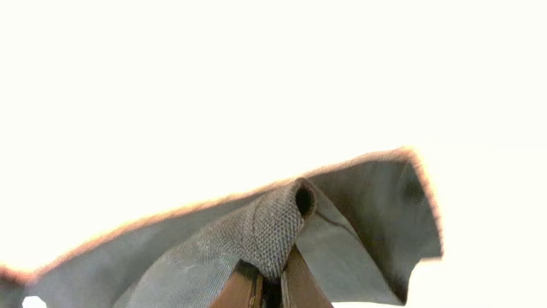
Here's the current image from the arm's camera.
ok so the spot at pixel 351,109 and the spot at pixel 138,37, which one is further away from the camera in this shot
spot at pixel 138,37
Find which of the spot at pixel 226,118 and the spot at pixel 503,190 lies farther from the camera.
spot at pixel 226,118
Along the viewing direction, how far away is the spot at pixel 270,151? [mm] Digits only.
245
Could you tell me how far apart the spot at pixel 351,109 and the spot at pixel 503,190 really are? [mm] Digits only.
118
